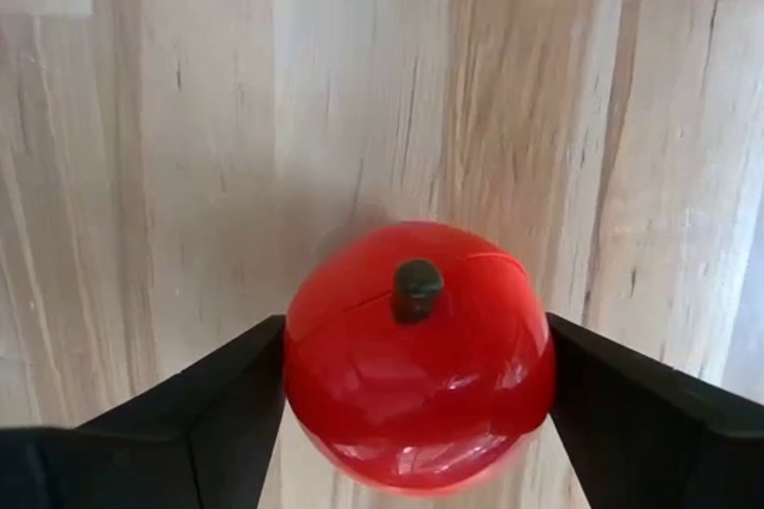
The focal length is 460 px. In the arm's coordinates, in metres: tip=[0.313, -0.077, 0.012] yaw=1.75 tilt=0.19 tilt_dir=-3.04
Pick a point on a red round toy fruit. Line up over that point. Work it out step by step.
Red round toy fruit: at (416, 352)
Where the gripper would land: (417, 334)
Offset right in the image ~ -0.003 m
Offset up in the image ~ 0.007 m (as if seen from straight overhead; perspective puts the point's pixel below the landing spot)
Image right, in the arm's axes = (cos(yaw), sin(yaw)) = (cos(1.75), sin(1.75)) = (-0.178, 0.984)
Image up, in the arm's axes = (-sin(yaw), cos(yaw)) = (-0.984, -0.178)
Move = offset right * image right + offset up * image up = -0.003 * (-0.178, 0.984) + 0.007 * (-0.984, -0.178) = (-0.006, -0.004) m
Goal = tip + move = (0.313, -0.077) + (-0.006, -0.004) = (0.307, -0.081) m
Length of the move = sqrt((-0.006)**2 + (-0.004)**2) = 0.007 m
Lined up before moving (within 0.02 m)? 0.007 < 0.02, so yes
